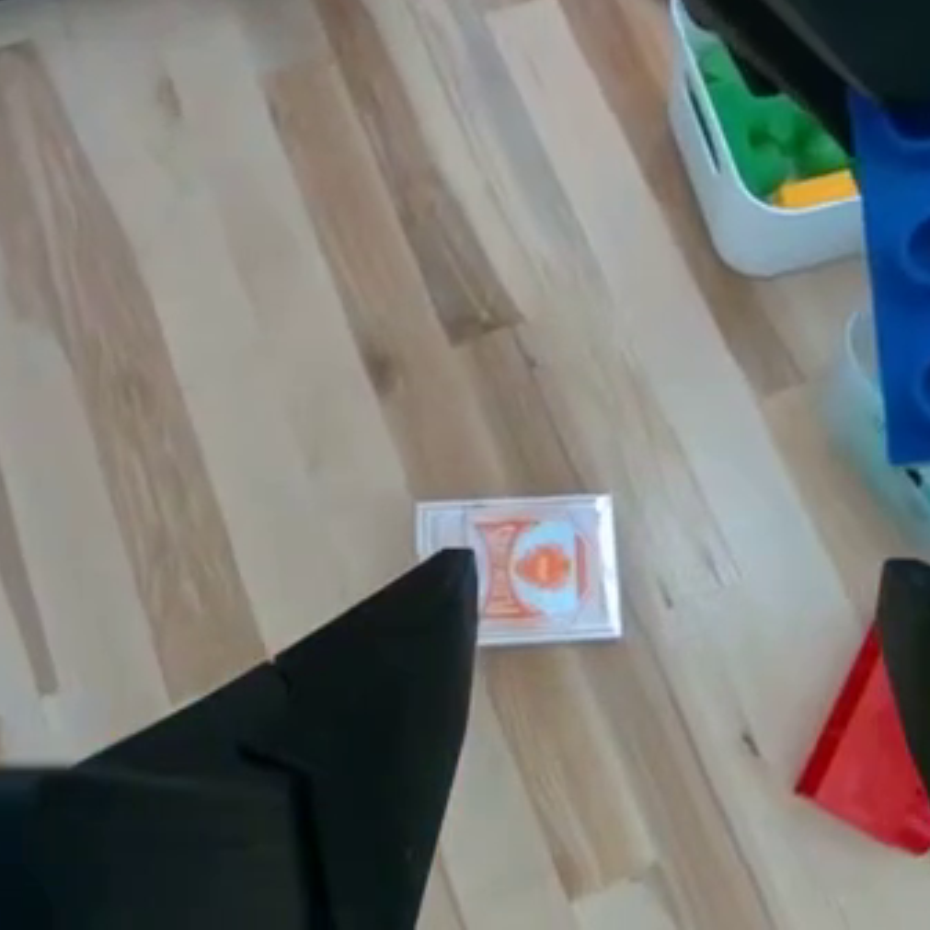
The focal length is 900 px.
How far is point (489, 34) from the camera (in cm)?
51.0
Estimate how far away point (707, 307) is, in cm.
47.1
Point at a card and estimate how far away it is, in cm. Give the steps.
Location: (520, 569)
Edge pixels: (514, 496), (522, 645)
Span in pixels = sqrt((522 - 514)^2 + (645 - 496)^2) = 149 px
Physical span ≈ 6.8 cm
Distance from the camera = focal length * physical span / span in pixels = 900 * 6.8 / 149 = 41.1 cm
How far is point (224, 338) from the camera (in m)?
0.451
